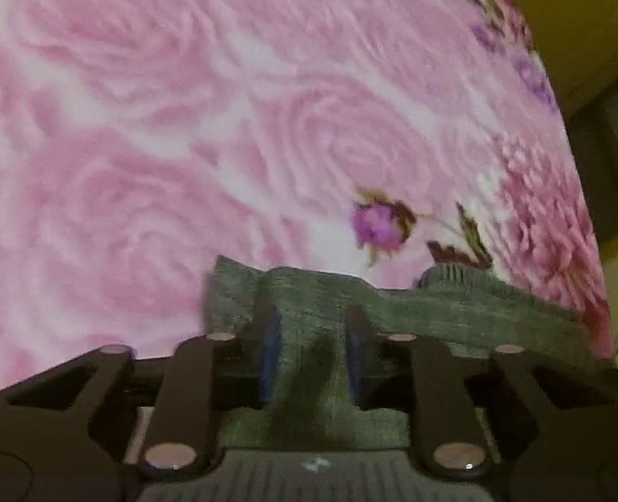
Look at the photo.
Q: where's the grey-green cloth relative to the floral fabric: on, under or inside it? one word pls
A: On
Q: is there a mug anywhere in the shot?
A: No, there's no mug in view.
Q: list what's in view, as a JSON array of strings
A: ["pink floral fabric", "grey-green cloth", "black gripper"]
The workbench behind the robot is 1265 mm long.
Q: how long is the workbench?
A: 1265 mm
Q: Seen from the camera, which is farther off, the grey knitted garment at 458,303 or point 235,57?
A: Point 235,57.
